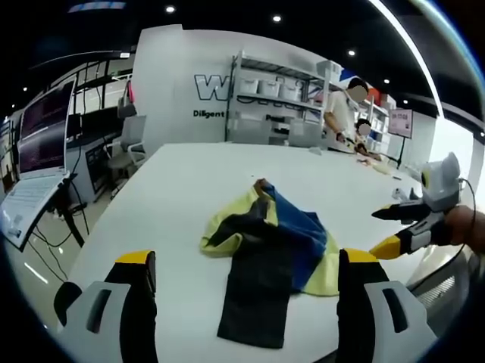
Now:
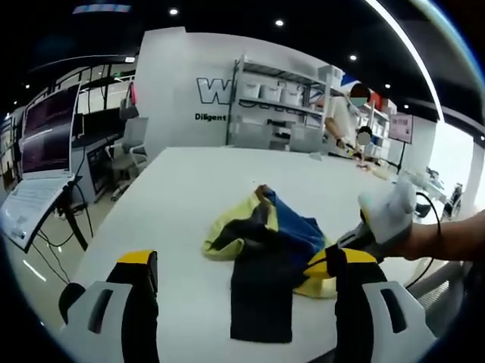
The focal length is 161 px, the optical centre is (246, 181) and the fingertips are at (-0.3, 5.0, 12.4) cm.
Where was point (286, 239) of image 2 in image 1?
[286, 233]
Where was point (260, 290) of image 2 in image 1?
[258, 288]
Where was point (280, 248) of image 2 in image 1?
[279, 243]
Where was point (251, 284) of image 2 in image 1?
[249, 281]
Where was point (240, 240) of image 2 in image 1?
[238, 235]
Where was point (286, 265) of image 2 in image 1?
[286, 261]
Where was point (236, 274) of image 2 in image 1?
[233, 270]
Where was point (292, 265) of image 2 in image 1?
[293, 260]
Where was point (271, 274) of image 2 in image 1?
[270, 271]
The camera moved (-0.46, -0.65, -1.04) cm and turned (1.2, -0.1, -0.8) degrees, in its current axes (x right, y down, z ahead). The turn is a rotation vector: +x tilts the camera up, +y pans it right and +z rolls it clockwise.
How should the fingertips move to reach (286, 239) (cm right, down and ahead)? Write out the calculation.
Same point in image 1: (286, 233)
Lens distortion: small
Without the rotation = (286, 233) rotated by (-1.2, 0.1, 0.8) degrees = (286, 237)
Disparity in y = 237 − 239 = -2 px, too small to triangulate
Depth ≈ 30.1 cm
Right of the camera ≈ 7.9 cm
Down from the camera ≈ 11.7 cm
From the fingertips = (right, down, depth) − fingertips = (7.9, 11.7, 30.1) − (-0.3, 5.0, 12.4) = (8.2, 6.7, 17.7) cm
Would the fingertips close on that exact spot? no
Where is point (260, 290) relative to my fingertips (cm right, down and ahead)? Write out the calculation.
Same point in image 1: (258, 288)
Lens distortion: too large to triangulate
Depth ≈ 21.0 cm
Right of the camera ≈ 2.2 cm
Down from the camera ≈ 17.3 cm
From the fingertips = (right, down, depth) − fingertips = (2.2, 17.3, 21.0) − (-0.3, 5.0, 12.4) = (2.5, 12.3, 8.6) cm
Would the fingertips close on that exact spot? no
